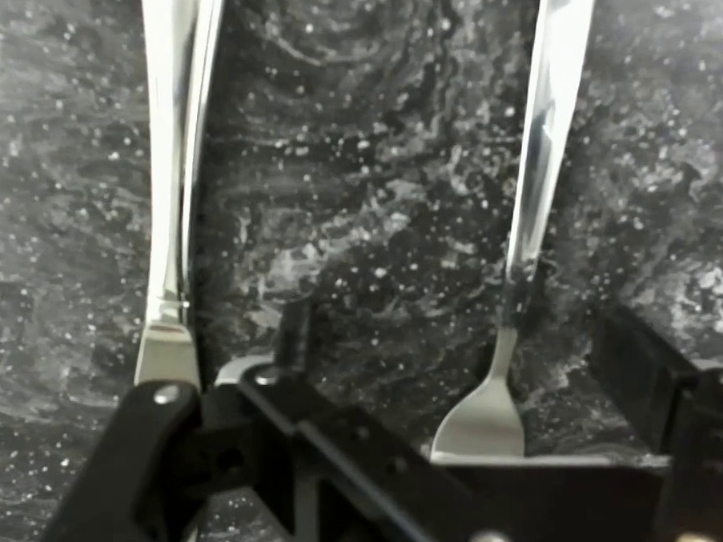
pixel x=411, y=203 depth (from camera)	16 cm
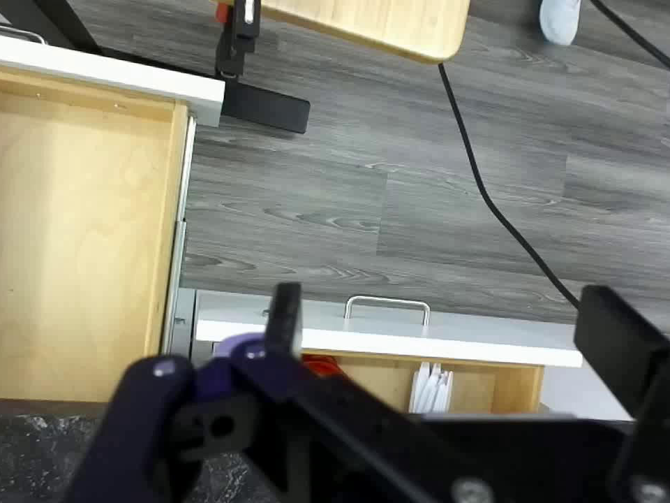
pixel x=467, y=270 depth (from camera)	150 cm
